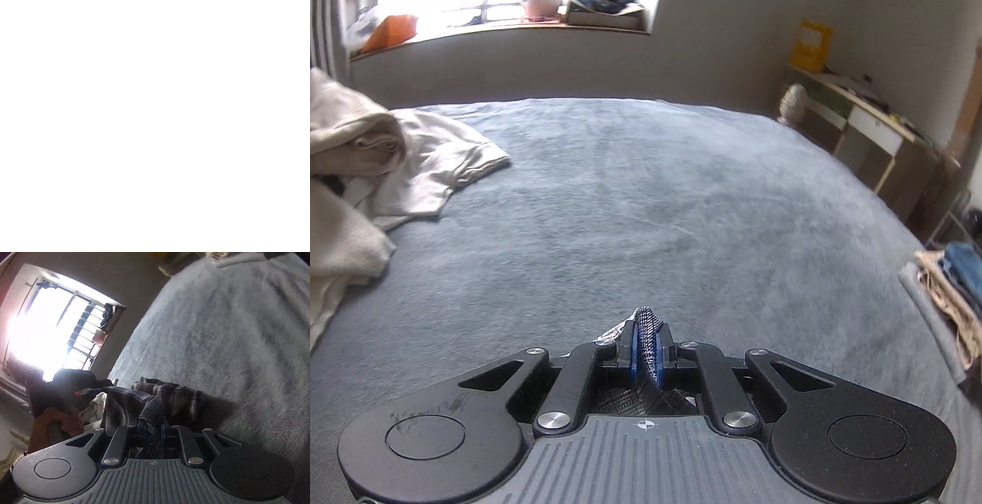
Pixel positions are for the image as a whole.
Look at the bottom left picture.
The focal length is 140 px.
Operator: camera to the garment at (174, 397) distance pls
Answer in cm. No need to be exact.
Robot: Roughly 18 cm.
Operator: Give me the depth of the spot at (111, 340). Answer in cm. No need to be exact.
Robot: Roughly 150 cm.
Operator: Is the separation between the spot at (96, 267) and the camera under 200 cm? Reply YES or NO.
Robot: YES.
